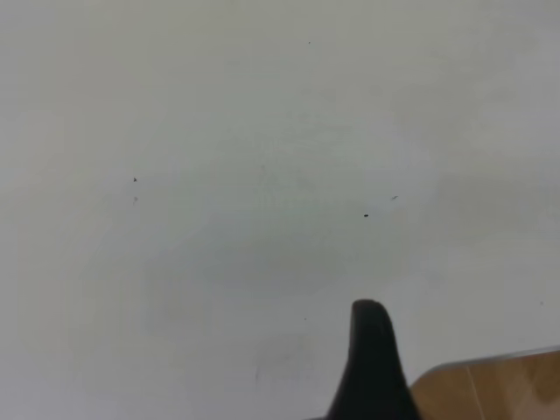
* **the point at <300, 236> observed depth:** 46.4cm
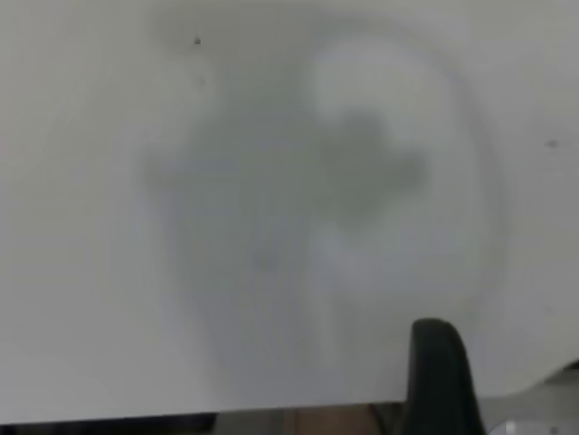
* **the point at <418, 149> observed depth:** 43.2cm
